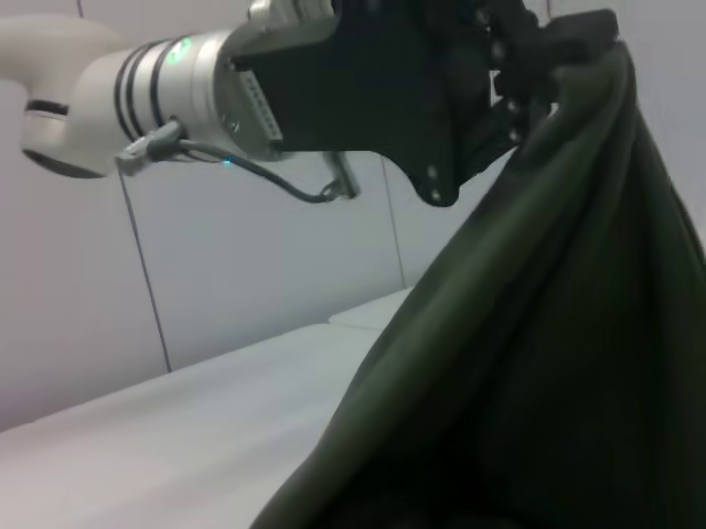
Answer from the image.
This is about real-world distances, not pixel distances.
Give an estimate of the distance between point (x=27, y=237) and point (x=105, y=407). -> 229 millimetres
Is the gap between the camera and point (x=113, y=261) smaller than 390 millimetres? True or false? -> false
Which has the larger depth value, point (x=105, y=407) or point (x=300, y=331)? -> point (x=300, y=331)
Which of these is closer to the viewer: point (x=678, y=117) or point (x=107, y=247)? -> point (x=107, y=247)
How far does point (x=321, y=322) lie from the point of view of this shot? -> 1013 millimetres
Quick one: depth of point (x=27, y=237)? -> 797 millimetres
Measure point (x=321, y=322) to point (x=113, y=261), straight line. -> 315 millimetres
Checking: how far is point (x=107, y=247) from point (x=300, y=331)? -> 271 millimetres
